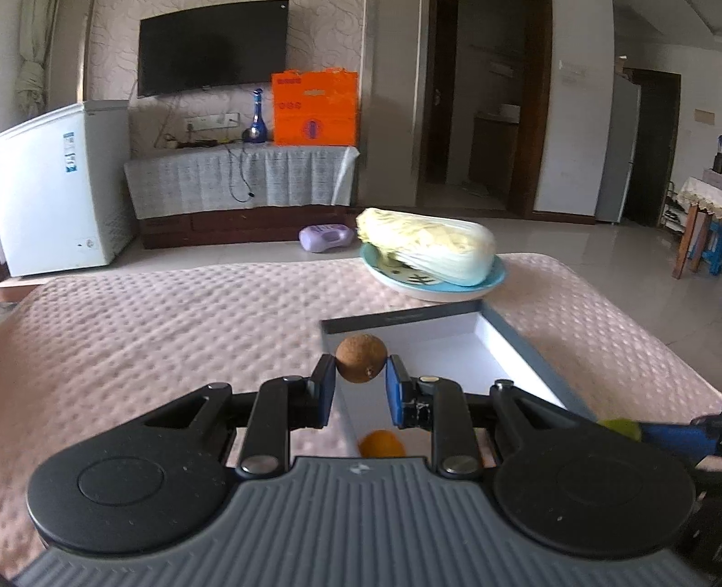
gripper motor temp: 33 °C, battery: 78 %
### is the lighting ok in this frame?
Yes, soft indoor daylight, a bit dim

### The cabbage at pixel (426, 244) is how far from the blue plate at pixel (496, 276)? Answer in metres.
0.106

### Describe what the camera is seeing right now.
The gripper is holding a round brown item above an open white box with a grey rim, on a table with a quilted pinkish cover. A cabbage sits on a plate behind the box. Farther back there's a living room with a wall-mounted TV, a white chest freezer and a bright orange bag on a cloth-covered stand.

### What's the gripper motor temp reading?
33 °C

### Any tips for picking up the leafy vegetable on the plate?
Open wide and grip it gently around the middle so the leaves don't tear.

